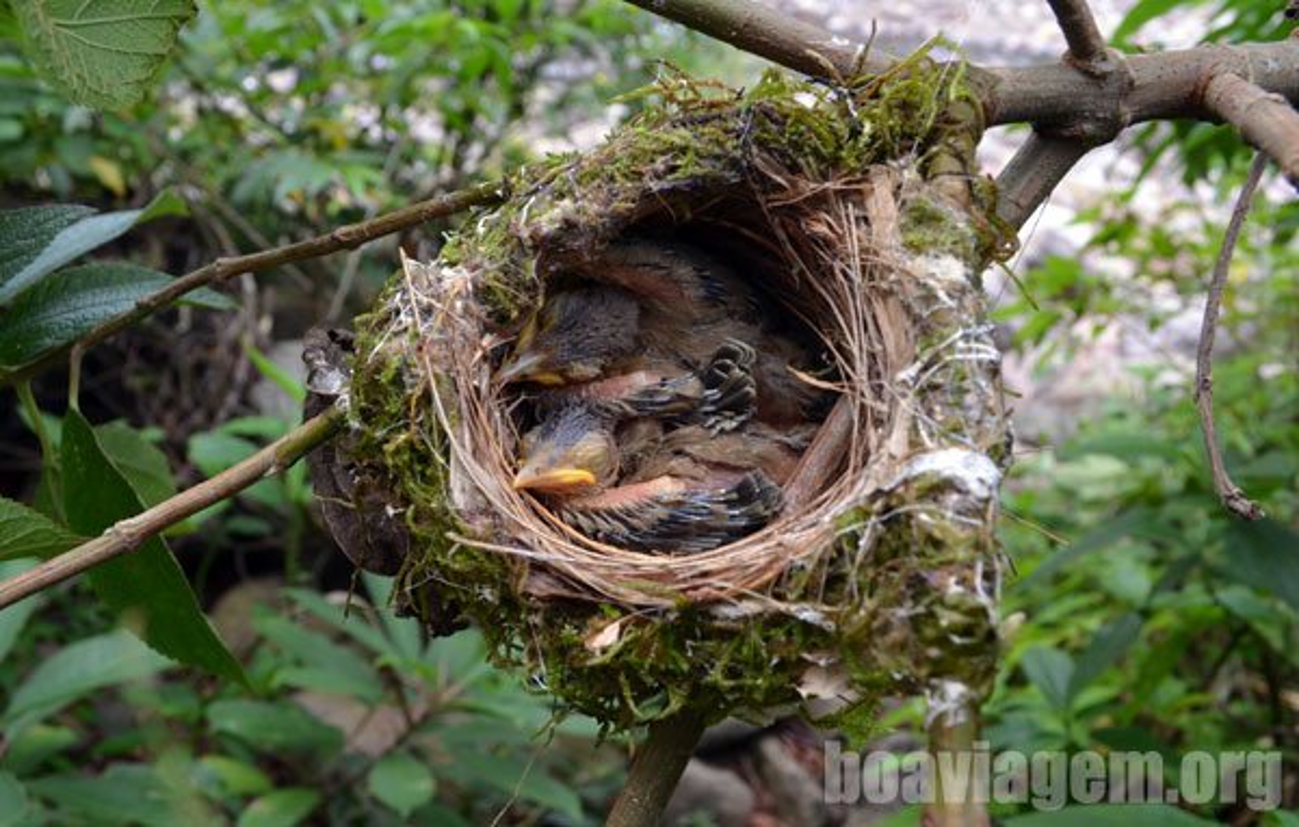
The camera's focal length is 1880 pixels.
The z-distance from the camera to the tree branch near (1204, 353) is 0.446 m.
